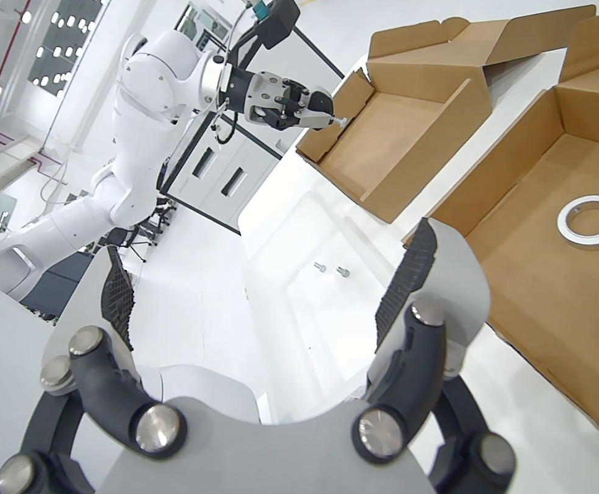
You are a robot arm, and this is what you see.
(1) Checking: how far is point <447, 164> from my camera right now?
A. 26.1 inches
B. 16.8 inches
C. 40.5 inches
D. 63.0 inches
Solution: B.
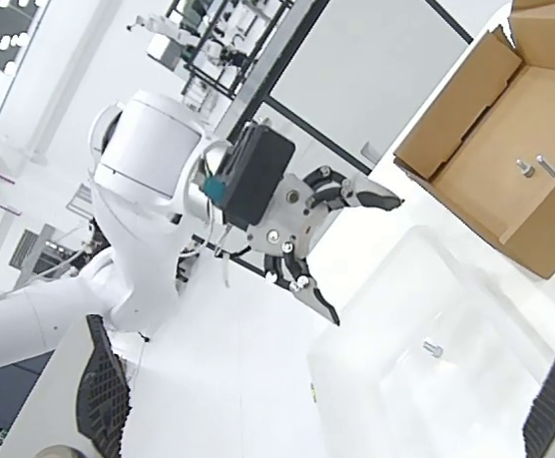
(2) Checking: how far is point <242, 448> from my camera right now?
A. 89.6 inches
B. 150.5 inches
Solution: A.
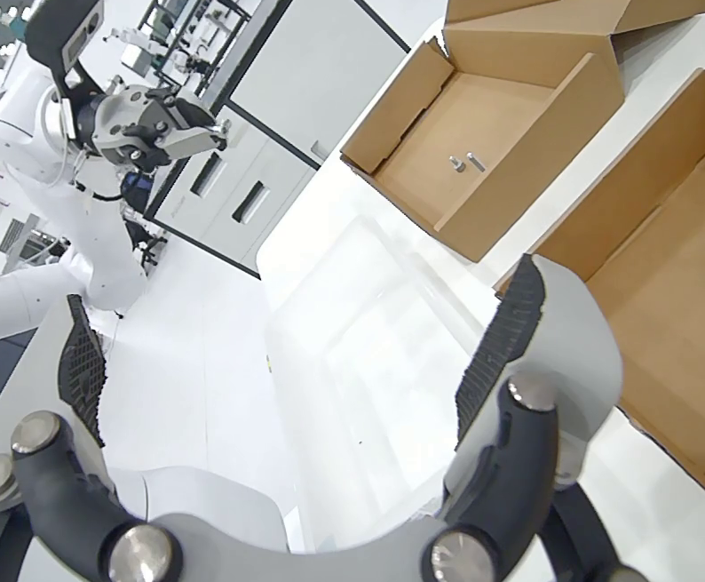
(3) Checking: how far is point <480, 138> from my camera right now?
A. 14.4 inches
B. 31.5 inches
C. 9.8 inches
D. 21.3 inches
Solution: D.
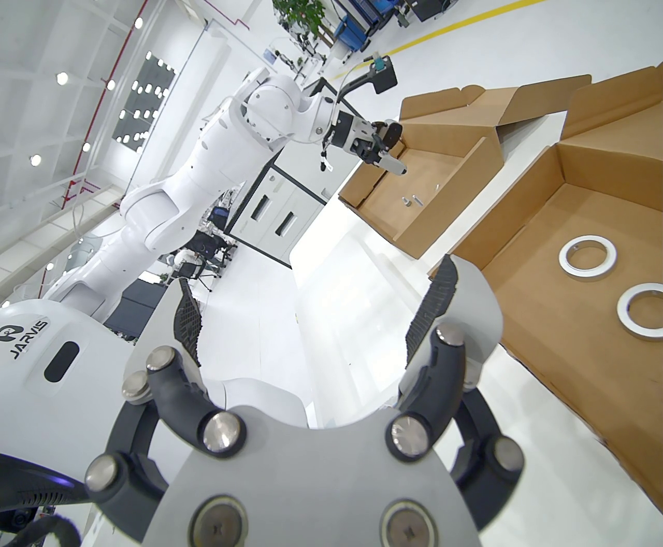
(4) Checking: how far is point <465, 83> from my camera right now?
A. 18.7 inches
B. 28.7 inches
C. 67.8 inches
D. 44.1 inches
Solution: C.
